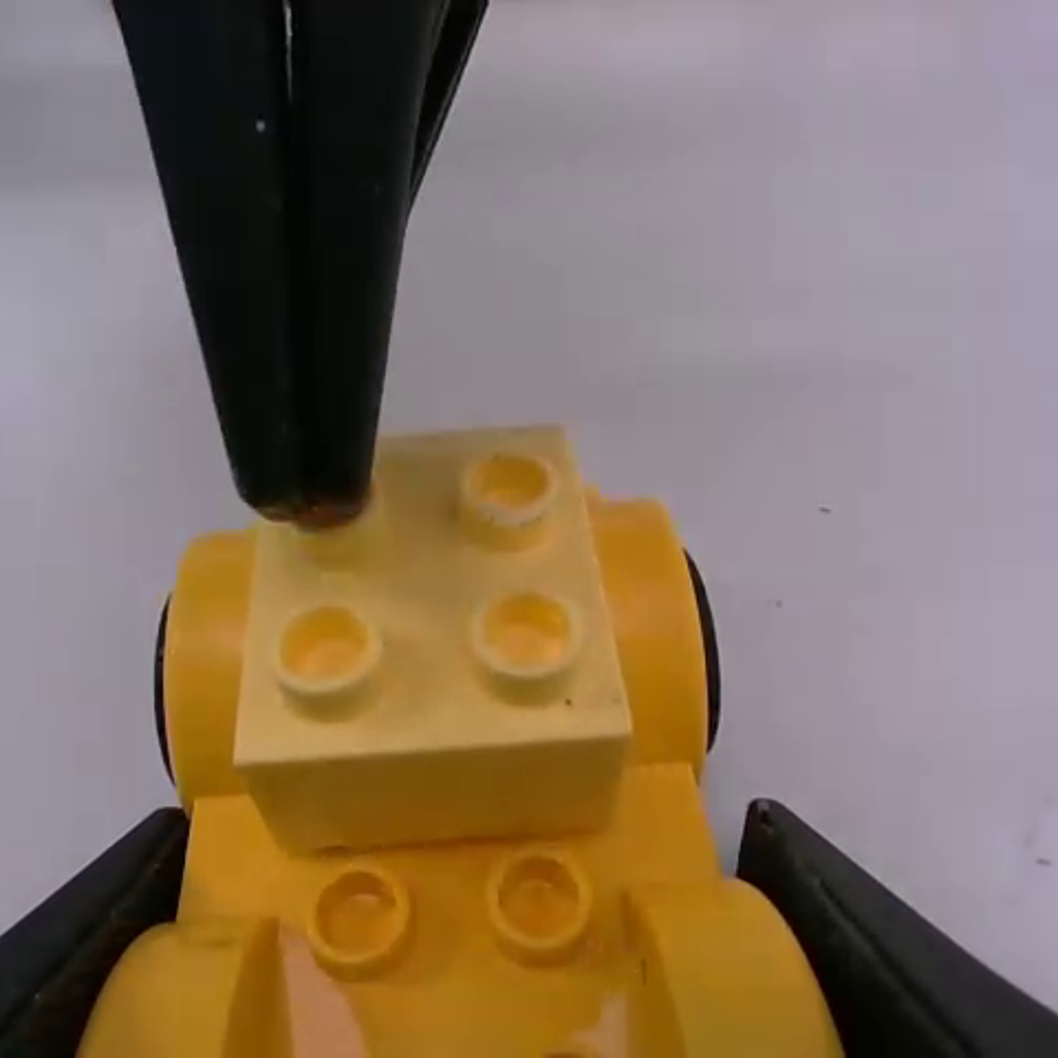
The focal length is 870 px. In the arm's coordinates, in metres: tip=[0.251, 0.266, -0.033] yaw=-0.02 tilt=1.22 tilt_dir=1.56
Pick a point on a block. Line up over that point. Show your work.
Block: at (433, 776)
Spot straight below the gripper: (467, 855)
Gap right in the image ≈ -0.002 m
Gap up in the image ≈ -0.003 m
Image right, in the arm's axes = (cos(yaw), sin(yaw)) = (cos(-0.02), sin(-0.02)) = (1.000, -0.020)
Image up, in the arm's axes = (-sin(yaw), cos(yaw)) = (0.020, 1.000)
Move = gap right × image right + gap up × image up = -0.002 × (1.000, -0.020) + (-0.003) × (0.020, 1.000) = (-0.002, -0.003) m
Target = tip + move = (0.251, 0.266) + (-0.002, -0.003) = (0.249, 0.263) m
Length of the move = √((-0.002)² + (-0.003)²) = 0.004 m
Lined up to begin with (within 0.02 m)? 0.004 < 0.02, so yes
